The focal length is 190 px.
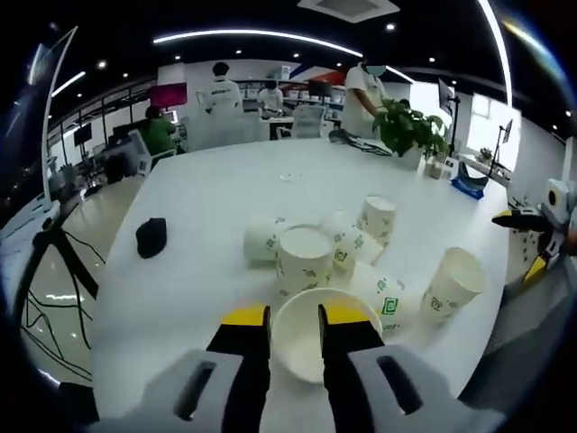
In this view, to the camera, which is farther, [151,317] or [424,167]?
[424,167]

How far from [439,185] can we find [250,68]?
553.0cm

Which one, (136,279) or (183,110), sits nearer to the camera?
(136,279)

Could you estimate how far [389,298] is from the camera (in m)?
0.151

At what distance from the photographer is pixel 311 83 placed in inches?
132.65

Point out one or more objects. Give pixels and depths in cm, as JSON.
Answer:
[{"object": "broad white desk", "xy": [225, 189], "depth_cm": 47.0}, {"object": "paper cups", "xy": [305, 259], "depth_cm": 16.3}]

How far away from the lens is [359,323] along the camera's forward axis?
0.074 metres

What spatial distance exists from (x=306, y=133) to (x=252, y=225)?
2405 mm

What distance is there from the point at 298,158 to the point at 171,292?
2.155 ft

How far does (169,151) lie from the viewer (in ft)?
5.327

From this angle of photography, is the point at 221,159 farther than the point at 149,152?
No

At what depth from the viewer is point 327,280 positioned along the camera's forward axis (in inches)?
7.40

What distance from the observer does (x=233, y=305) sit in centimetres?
20.4

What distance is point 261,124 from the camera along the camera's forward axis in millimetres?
1013

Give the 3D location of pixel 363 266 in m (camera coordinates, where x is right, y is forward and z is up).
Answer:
(0.070, 0.176, -0.050)

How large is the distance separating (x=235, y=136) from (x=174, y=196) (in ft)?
2.126

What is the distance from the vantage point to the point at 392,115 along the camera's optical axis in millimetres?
654

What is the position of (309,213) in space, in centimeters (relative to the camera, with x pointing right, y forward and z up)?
(3.4, 38.5, 0.6)
